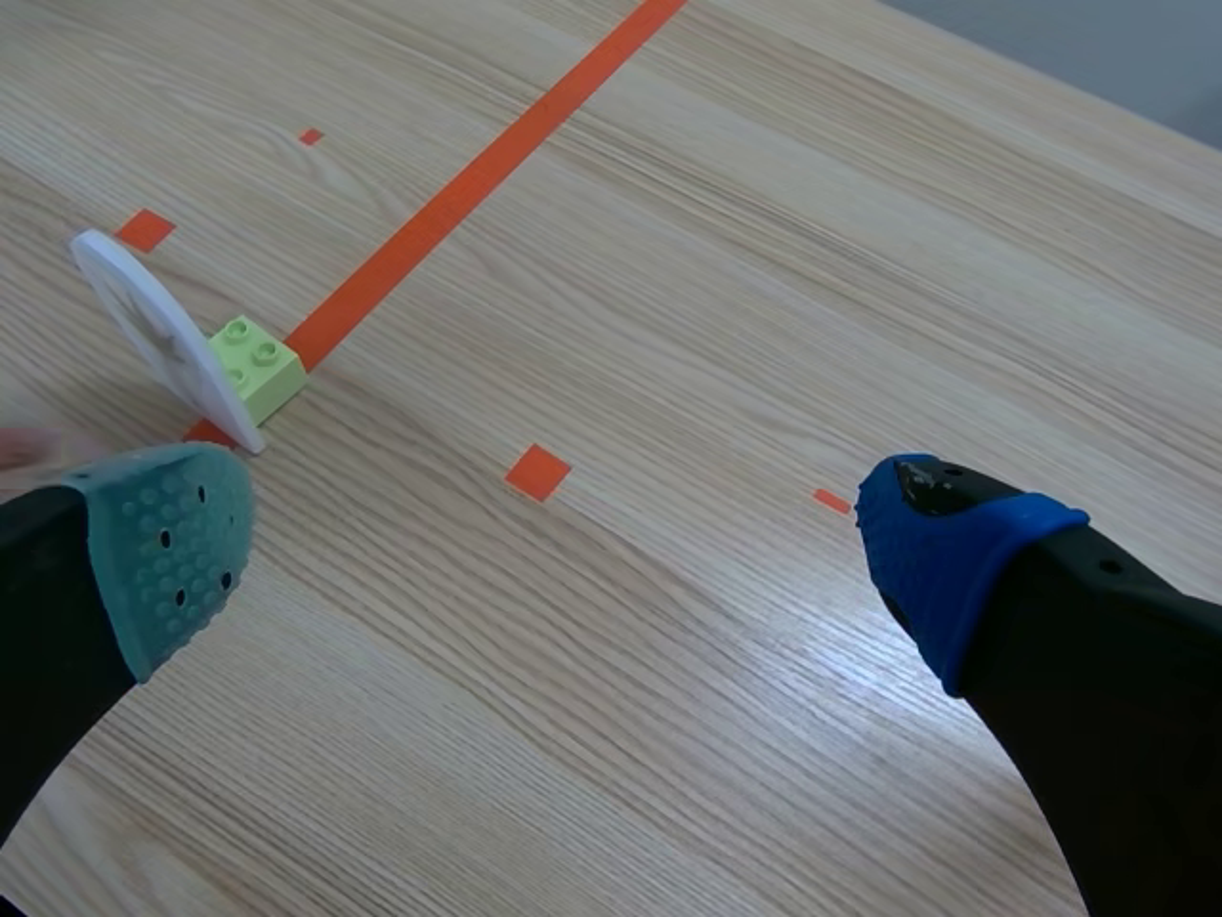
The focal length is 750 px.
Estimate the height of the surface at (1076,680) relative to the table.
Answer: Relative to the table, the height of the surface at (1076,680) is 0.202 m.
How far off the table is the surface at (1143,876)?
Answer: Relative to the table, the height of the surface at (1143,876) is 0.201 m.
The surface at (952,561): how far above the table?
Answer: The surface at (952,561) is 0.193 m above the table.
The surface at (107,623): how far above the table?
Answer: Relative to the table, the height of the surface at (107,623) is 0.182 m.
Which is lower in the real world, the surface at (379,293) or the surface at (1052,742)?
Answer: Of the surface at (379,293) and the surface at (1052,742), the surface at (379,293) is lower.
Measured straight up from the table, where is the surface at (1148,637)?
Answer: The surface at (1148,637) is 0.213 m above the table.
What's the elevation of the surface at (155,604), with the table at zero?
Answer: The surface at (155,604) is 0.177 m above the table.
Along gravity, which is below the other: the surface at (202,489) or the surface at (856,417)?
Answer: Of the surface at (202,489) and the surface at (856,417), the surface at (856,417) is lower.
